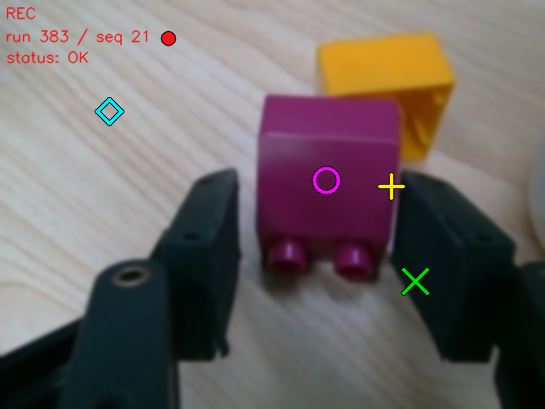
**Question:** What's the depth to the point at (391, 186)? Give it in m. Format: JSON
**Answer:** {"value_m": 0.081}

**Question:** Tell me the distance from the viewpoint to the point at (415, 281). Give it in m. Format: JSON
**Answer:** {"value_m": 0.087}

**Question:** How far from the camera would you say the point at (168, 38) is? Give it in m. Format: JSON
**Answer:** {"value_m": 0.165}

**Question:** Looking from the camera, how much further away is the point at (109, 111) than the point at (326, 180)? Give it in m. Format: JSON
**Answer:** {"value_m": 0.065}

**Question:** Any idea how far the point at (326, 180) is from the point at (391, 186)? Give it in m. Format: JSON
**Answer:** {"value_m": 0.012}

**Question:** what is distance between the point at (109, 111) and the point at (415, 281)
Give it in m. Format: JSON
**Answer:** {"value_m": 0.115}

